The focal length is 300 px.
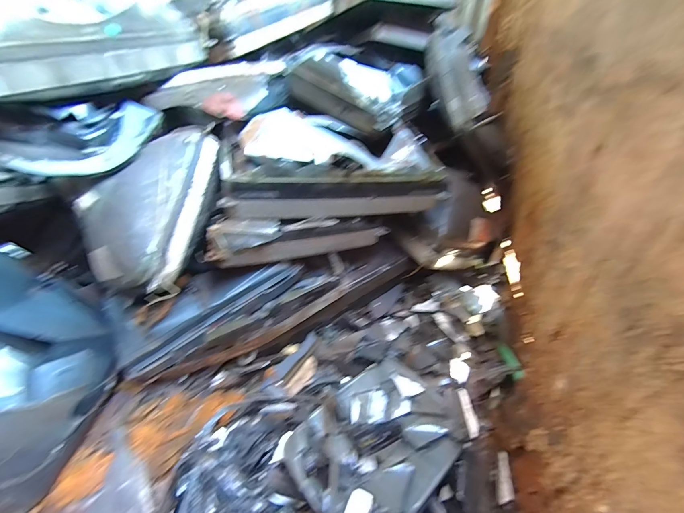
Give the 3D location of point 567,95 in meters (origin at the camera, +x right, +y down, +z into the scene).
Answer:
(0.455, -0.325, 0.609)

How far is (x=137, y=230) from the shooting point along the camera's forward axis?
0.477 meters

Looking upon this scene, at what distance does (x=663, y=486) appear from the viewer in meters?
0.279

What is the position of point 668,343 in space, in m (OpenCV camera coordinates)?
(0.325, 0.087, 0.301)

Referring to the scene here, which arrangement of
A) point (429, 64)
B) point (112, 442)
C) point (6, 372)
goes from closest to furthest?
1. point (6, 372)
2. point (112, 442)
3. point (429, 64)

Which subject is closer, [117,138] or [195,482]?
[195,482]

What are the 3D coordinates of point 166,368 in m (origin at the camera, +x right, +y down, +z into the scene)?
(-0.346, 0.222, 0.596)

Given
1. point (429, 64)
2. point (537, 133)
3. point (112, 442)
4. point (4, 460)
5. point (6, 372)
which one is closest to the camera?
point (4, 460)

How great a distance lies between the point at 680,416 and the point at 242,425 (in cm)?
61.9

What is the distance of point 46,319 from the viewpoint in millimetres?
542

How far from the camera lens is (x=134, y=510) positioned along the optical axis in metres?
0.480

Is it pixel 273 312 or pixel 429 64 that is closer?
pixel 273 312

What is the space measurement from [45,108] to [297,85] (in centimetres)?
47.7

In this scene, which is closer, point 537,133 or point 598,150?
point 598,150

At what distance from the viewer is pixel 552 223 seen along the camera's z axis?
58.8 cm

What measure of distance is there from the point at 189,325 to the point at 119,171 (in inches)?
11.58

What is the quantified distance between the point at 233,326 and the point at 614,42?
80.1 centimetres

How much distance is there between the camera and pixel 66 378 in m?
0.515

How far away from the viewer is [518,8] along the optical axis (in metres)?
1.020

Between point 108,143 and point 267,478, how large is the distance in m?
0.629

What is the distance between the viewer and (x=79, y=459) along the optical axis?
51.8 centimetres

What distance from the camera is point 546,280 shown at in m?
0.568

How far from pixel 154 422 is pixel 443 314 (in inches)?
25.80
